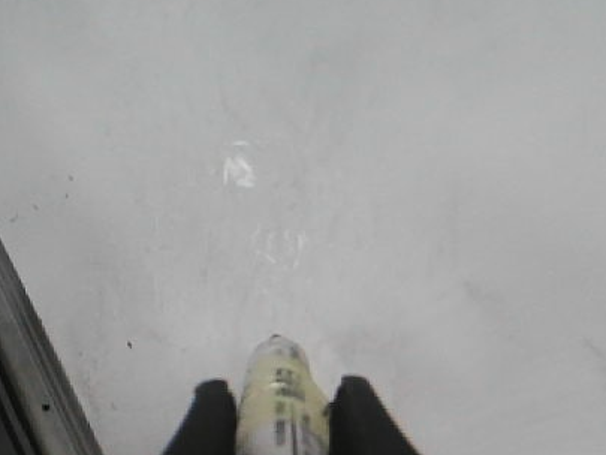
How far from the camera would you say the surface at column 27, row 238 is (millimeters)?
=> 310 mm
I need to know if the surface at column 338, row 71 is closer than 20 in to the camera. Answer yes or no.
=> Yes
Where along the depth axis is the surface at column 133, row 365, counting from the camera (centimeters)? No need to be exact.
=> 27 cm
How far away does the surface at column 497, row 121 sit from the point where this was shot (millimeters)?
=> 244 mm
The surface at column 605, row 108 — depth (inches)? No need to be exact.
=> 9 in
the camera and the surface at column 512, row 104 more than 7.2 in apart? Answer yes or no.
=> Yes
